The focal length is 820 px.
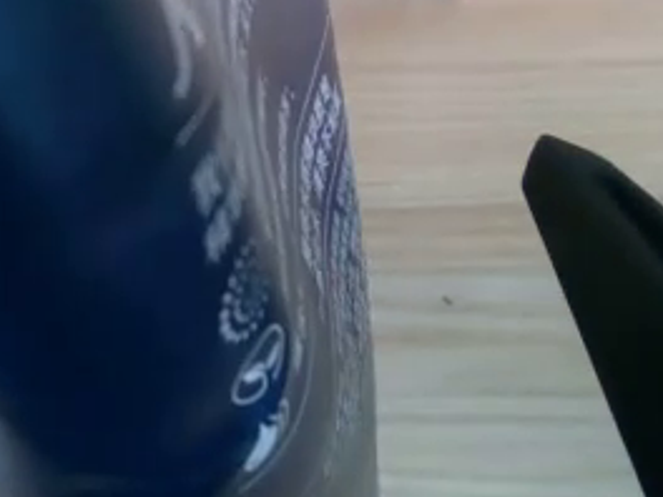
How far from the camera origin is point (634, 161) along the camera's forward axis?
0.908 feet

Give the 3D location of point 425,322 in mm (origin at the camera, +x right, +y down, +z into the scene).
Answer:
(24, 20, 232)

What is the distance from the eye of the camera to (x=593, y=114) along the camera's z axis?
0.292 metres

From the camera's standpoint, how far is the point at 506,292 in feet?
0.786

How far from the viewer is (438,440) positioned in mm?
209

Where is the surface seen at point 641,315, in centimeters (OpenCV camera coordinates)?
(3.4, 0.7, 10.3)

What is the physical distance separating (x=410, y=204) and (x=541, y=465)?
0.087m

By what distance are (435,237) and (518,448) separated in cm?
6.7

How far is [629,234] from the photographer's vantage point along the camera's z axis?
107mm

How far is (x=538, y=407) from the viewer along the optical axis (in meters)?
0.216

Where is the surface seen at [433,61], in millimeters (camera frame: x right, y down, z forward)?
(35, -68, 308)

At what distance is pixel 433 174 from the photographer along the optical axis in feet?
0.884

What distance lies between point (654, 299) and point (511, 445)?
11.6 cm

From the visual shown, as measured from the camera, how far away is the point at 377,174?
0.268 m

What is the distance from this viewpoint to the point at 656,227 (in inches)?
4.22
